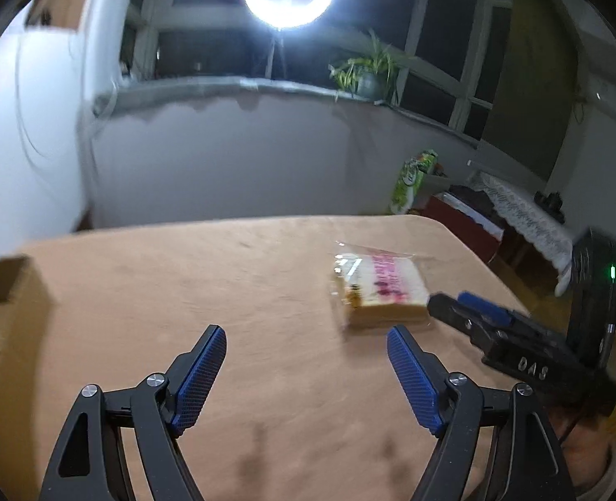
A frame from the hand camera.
Please report the distance between the lens and the green bag. [cm] Digits only. Answer: 88.8
Is there a tan table in view? Reply YES or NO. Answer: YES
